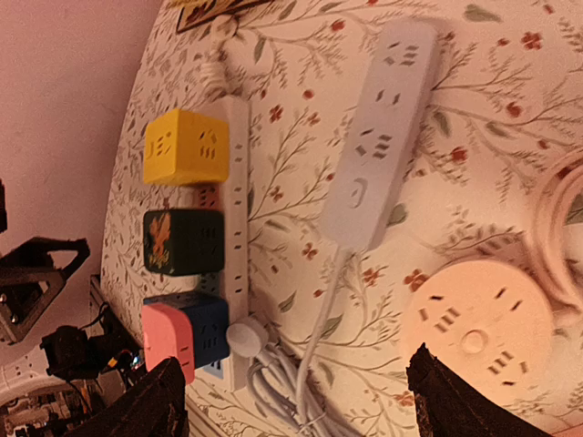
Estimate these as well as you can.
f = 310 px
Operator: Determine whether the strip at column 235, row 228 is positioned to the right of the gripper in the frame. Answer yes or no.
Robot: no
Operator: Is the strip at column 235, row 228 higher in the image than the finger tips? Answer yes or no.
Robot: yes
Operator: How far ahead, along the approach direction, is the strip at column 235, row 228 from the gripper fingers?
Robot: 19.4 centimeters
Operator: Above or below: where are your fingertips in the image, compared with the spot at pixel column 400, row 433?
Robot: above
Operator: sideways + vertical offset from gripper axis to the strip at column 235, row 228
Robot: left by 5.4 centimeters, down by 4.5 centimeters
